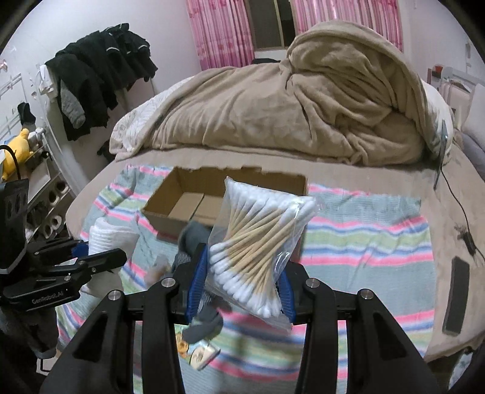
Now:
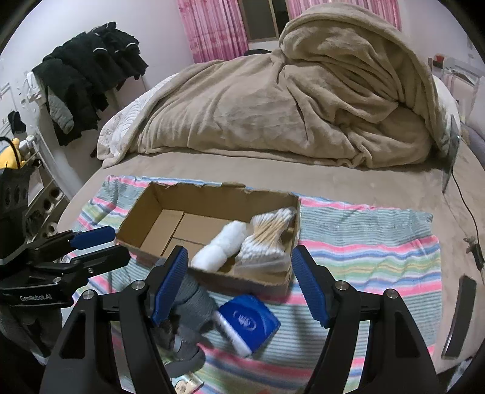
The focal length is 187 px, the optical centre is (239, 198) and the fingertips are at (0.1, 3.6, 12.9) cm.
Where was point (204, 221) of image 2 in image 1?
[223, 201]
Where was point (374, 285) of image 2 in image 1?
[371, 252]
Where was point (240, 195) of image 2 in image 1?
[257, 175]
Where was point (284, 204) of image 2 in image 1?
[294, 185]
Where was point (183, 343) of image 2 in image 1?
[205, 304]
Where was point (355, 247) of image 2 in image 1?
[353, 224]
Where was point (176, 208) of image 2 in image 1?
[197, 191]
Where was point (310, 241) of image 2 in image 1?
[315, 217]
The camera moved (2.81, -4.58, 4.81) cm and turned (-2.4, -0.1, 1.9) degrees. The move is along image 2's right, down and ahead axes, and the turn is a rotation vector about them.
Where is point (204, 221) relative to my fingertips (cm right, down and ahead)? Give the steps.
Match in image 1: (223, 201)
Lens distortion: small
Corrected for the turn = (223, 201) rotated by (2.4, 0.1, -1.9) degrees = (223, 194)
Shift in y = 194 - 221 = -27 px
Pixels from centre = 194 - 198 = -4 px
Depth = (focal length * move down - pixels from centre * move ahead) / shift = (187 * (-4.58) - (-4) * 4.81) / (-27) = (-856.46 - (-19.24)) / (-27) = -837.22 / (-27) = 31.0 cm
Right of the camera = (x - centre x) * depth / focal length = (204 - 239) * 31.0 / 187 = -5.8 cm
Down from the camera = (y - centre y) * depth / focal length = (221 - 198) * 31.0 / 187 = 3.8 cm
From the fingertips = (right, down, depth) - fingertips = (-5.8, 3.8, 31.0) - (0.1, 3.6, 12.9) = (-5.9, 0.2, 18.1) cm
Is that point where the fingertips would close? no
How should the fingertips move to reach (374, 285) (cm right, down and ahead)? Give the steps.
Match in image 1: (371, 252)
Lens distortion: too large to triangulate
Depth: about 17.1 cm
Right of the camera: about 16.9 cm
Down from the camera: about 10.9 cm
From the fingertips = (right, down, depth) - fingertips = (16.9, 10.9, 17.1) - (0.1, 3.6, 12.9) = (16.8, 7.3, 4.2) cm
Is that point where the fingertips would close? no
